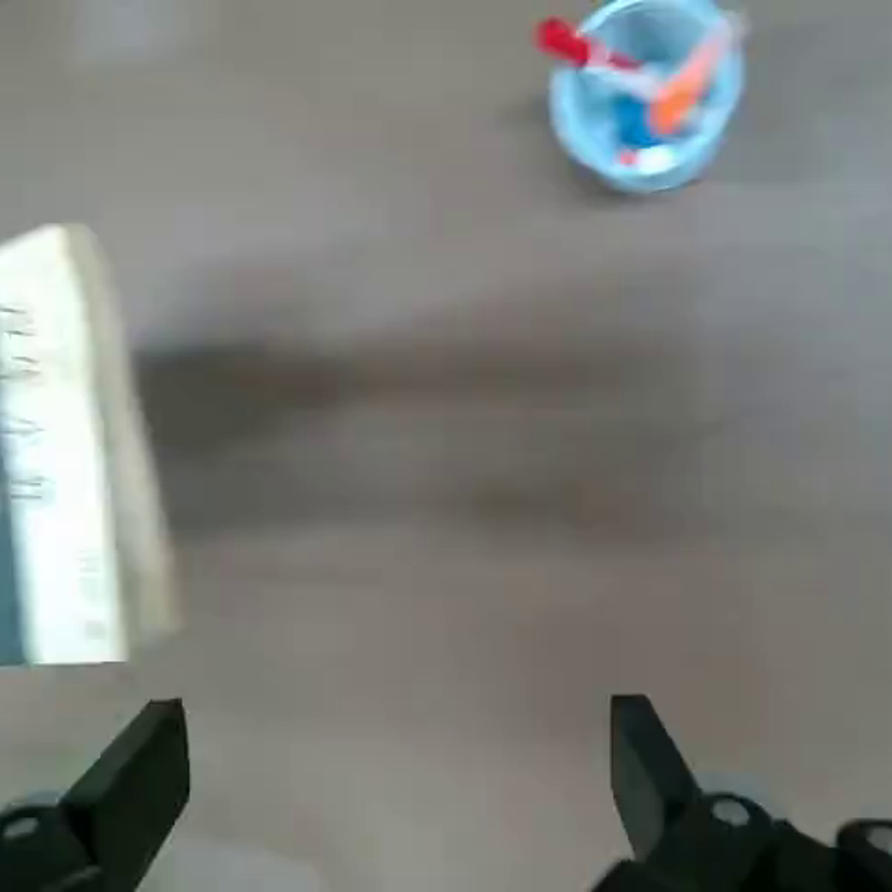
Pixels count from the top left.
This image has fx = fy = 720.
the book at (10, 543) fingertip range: 0.229 m
